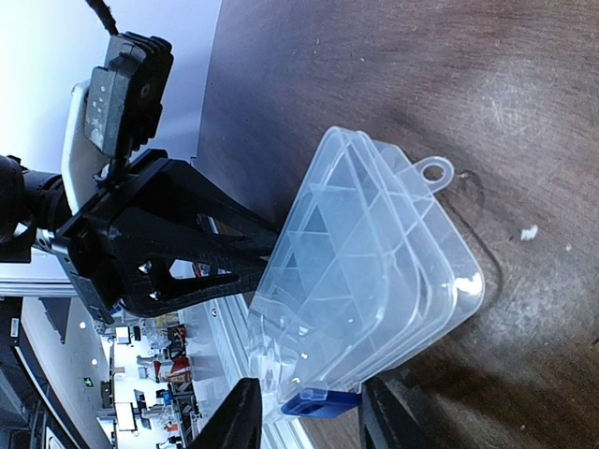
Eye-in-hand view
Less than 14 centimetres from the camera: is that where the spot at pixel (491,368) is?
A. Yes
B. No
A

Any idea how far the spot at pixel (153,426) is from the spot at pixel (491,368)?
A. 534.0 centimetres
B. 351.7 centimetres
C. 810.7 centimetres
B

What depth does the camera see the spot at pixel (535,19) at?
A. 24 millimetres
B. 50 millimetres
B

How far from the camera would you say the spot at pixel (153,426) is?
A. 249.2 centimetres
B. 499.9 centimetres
A

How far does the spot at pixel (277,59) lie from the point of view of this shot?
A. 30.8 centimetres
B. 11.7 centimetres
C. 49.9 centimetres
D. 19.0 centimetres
D

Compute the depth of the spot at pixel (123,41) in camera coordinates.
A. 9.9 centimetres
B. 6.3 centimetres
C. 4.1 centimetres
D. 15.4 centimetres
A

